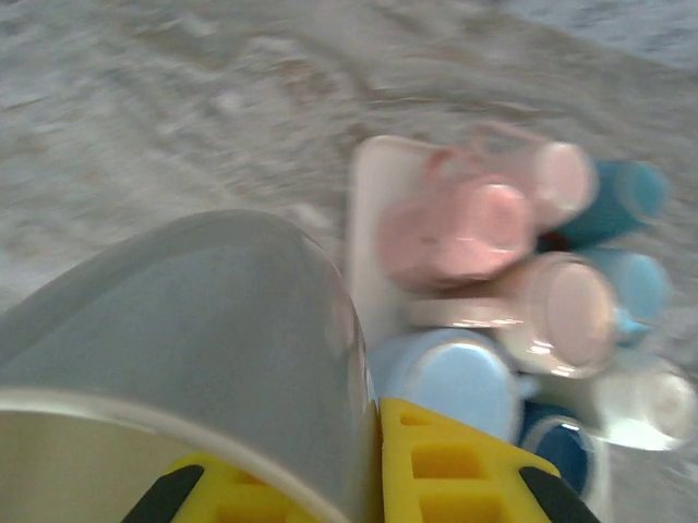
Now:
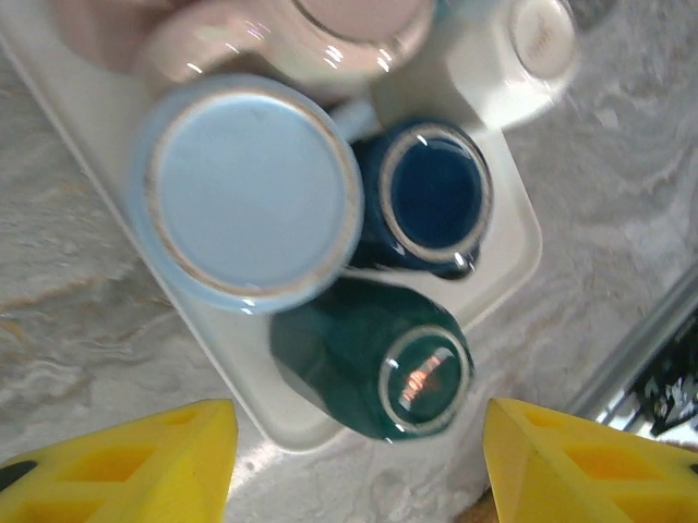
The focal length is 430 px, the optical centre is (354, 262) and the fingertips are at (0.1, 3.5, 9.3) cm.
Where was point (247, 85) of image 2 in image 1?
[481, 342]
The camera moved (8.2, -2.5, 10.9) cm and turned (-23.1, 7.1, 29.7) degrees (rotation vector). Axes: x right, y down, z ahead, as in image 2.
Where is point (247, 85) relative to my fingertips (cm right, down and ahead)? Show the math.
Same point in image 1: (481, 342)
Lens distortion: small
With the camera's turn undone = (481, 342) rotated by (23.1, -7.1, -29.7) degrees = (408, 113)
Parallax in x = 408 - 247 = 161 px
Pixels from centre = 408 - 354 = 54 px
Depth = (focal length × move right - pixels from centre × move ahead) / parallax = (430 × 8.2 - 54 × 10.9) / 161 = (3526 - 588.6) / 161 = 2937.4 / 161 = 18.2 cm
Right of the camera = (x - centre x) × depth / focal length = (247 - 354) × 18.2 / 430 = -4.5 cm
Down from the camera = (y - centre y) × depth / focal length = (85 - 262) × 18.2 / 430 = -7.5 cm
From the fingertips = (right, down, depth) - fingertips = (-4.5, -7.5, 18.2) - (0.1, 3.5, 9.3) = (-4.6, -11.0, 8.9) cm
Between the fingers? no
